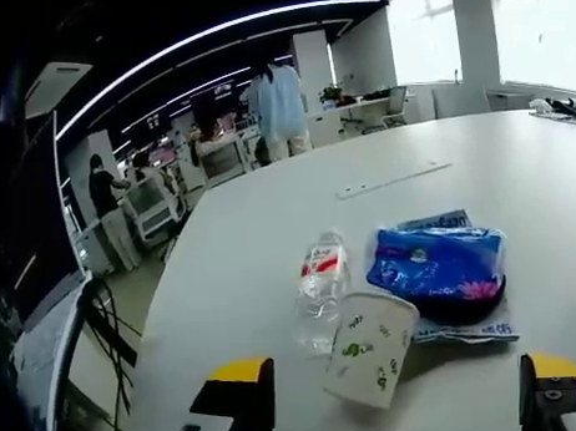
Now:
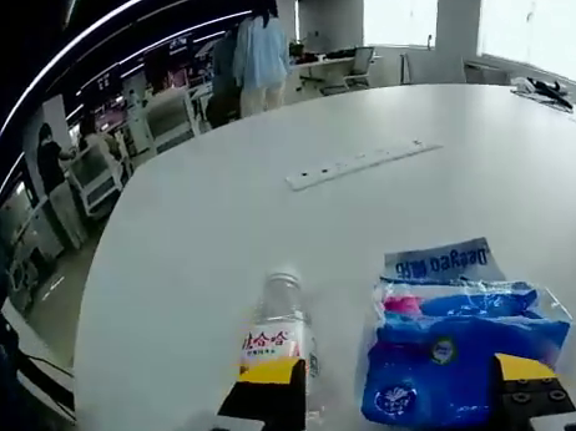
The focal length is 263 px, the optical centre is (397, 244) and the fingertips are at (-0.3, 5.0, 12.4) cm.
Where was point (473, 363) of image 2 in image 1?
[439, 263]
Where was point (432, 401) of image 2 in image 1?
[409, 280]
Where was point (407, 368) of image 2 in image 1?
[396, 263]
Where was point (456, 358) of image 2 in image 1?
[427, 259]
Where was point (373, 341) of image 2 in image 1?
[376, 244]
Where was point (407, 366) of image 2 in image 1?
[396, 262]
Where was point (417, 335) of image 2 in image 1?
[401, 244]
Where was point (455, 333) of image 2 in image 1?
[426, 244]
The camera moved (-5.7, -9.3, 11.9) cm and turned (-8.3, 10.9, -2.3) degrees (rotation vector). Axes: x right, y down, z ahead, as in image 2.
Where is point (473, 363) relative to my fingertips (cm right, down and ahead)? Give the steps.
In image 1: (439, 263)
Lens distortion: too large to triangulate
Estimated depth ~ 14.7 cm
Right of the camera ~ 4.7 cm
Down from the camera ~ 7.4 cm
From the fingertips = (right, down, depth) - fingertips = (4.7, 7.4, 14.7) - (-0.3, 5.0, 12.4) = (5.0, 2.4, 2.3) cm
Between the fingers? no
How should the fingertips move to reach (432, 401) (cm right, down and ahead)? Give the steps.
In image 1: (409, 280)
Lens distortion: too large to triangulate
Estimated depth ~ 13.0 cm
Right of the camera ~ 2.0 cm
Down from the camera ~ 9.0 cm
From the fingertips = (right, down, depth) - fingertips = (2.0, 9.0, 13.0) - (-0.3, 5.0, 12.4) = (2.3, 4.0, 0.6) cm
Between the fingers? no
